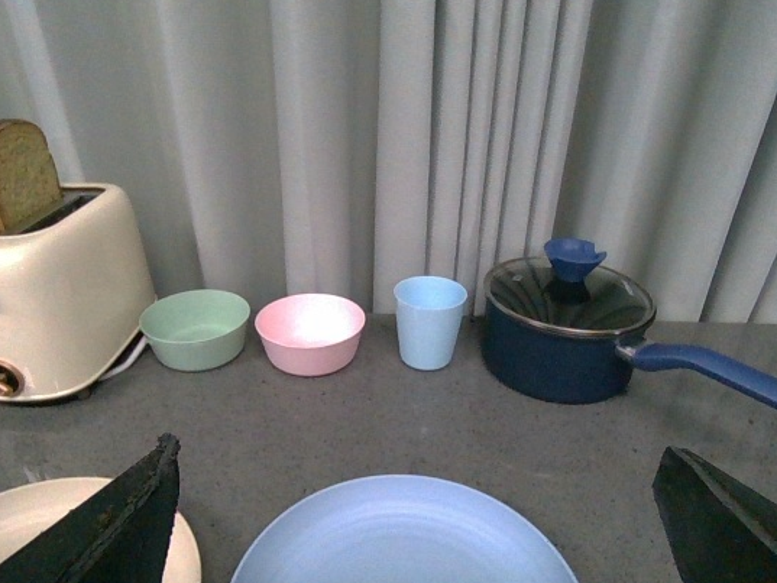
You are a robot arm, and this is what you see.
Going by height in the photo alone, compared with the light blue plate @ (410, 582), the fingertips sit higher.
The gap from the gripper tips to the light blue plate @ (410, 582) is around 32.4 cm.
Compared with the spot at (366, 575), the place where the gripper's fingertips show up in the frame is higher.
